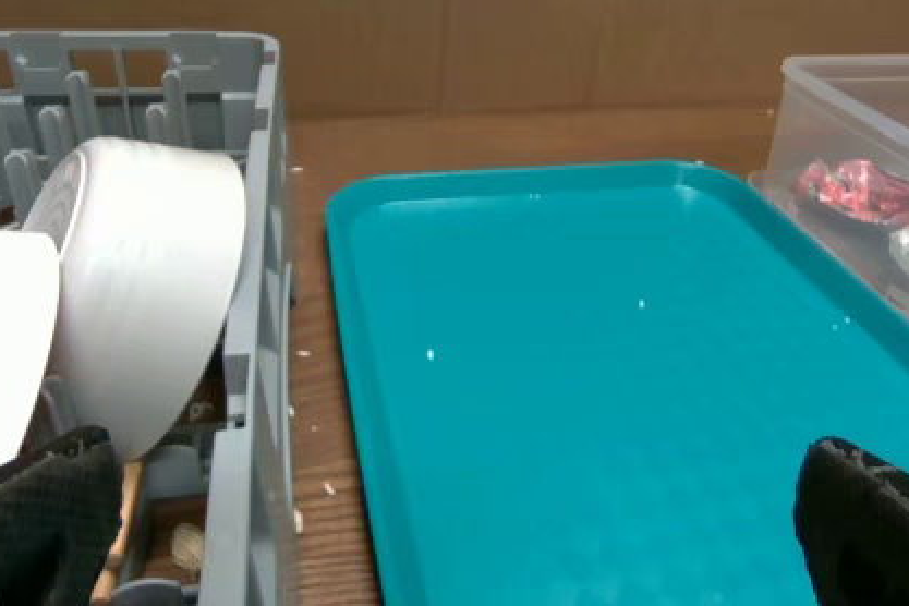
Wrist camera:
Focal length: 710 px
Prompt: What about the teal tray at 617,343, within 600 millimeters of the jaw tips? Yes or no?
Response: Yes.

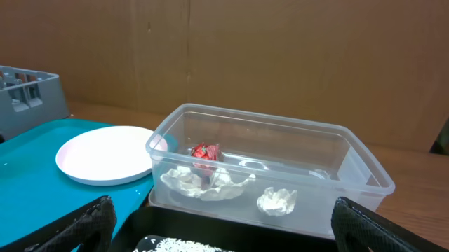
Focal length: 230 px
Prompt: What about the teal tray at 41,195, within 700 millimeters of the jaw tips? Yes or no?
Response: Yes.

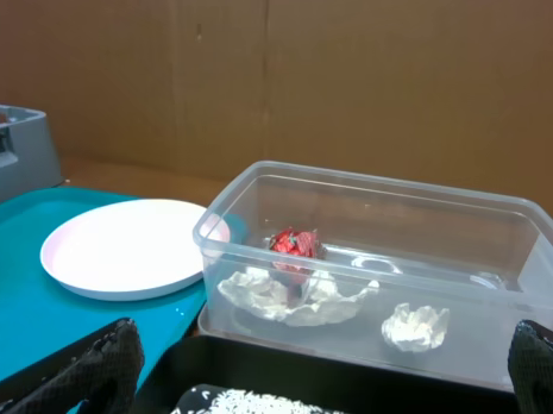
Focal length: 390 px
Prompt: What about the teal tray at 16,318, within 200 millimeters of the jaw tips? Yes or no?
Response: No.

